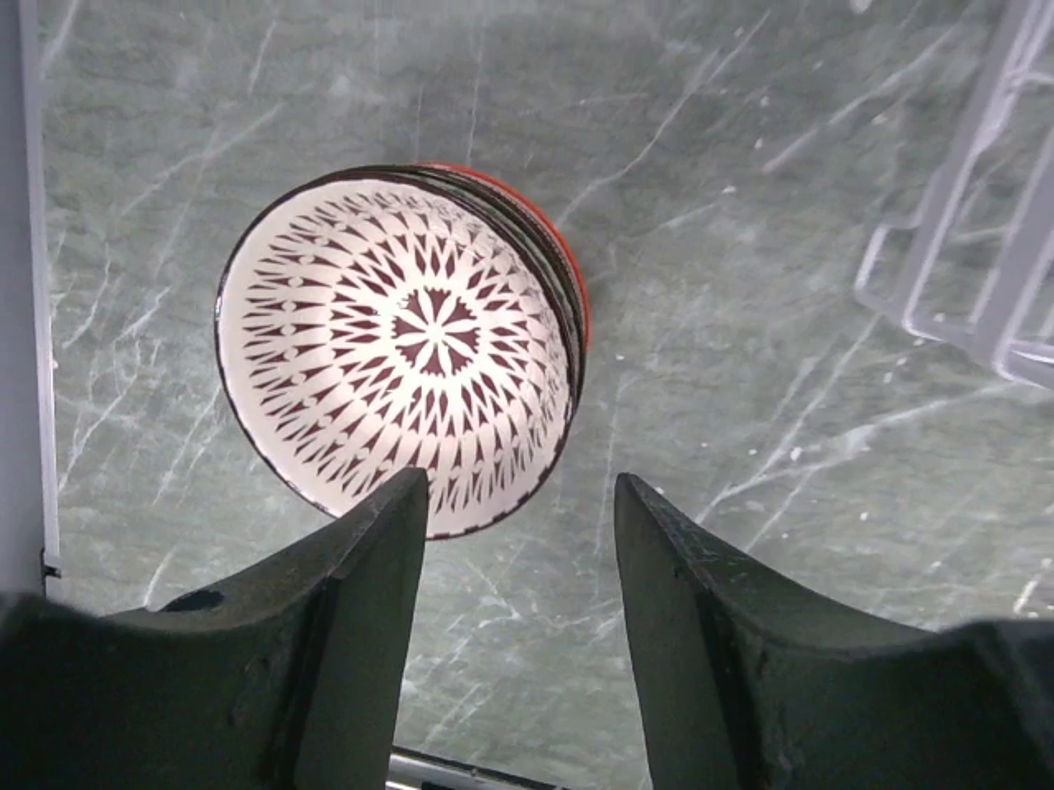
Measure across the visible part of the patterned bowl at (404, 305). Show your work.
Real span: about 11.4 cm
Edges: (218, 301), (581, 384)
Span in the image = sqrt((581 - 218)^2 + (384 - 301)^2) = 372 px
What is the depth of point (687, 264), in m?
0.279
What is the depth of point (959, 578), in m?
0.319
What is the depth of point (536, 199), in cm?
27.5
